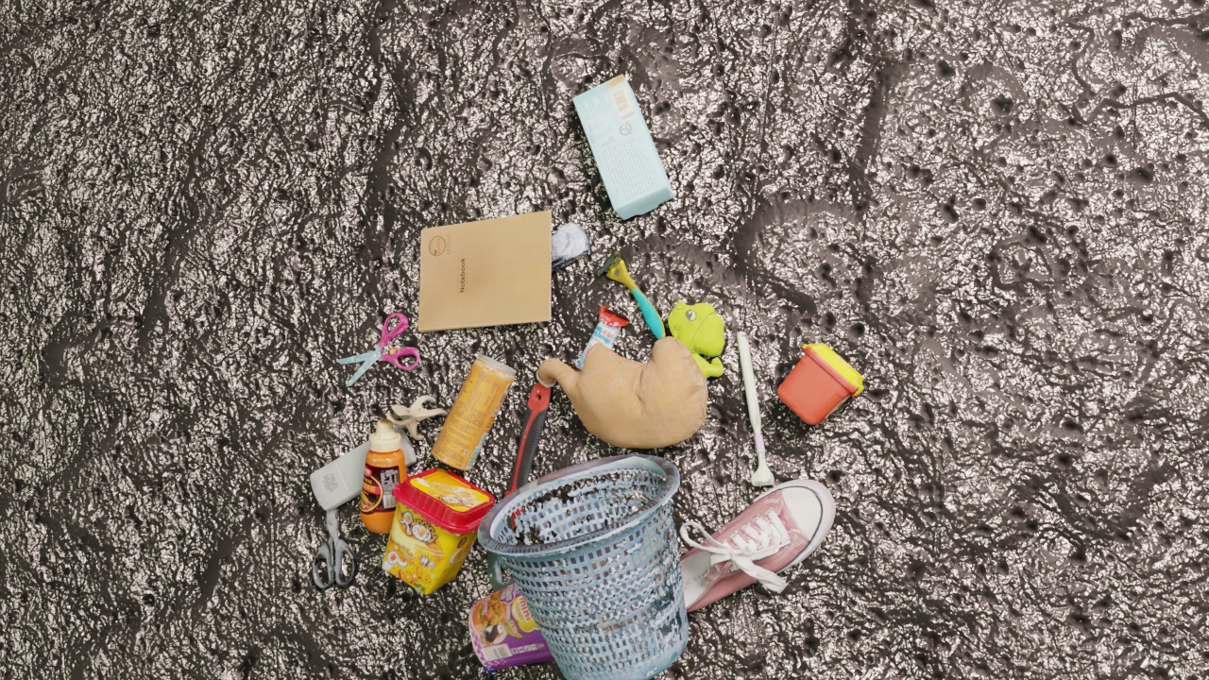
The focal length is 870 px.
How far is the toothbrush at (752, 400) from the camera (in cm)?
105.5
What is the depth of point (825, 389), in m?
0.964
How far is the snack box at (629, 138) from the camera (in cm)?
112.8
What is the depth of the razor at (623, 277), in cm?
110.8
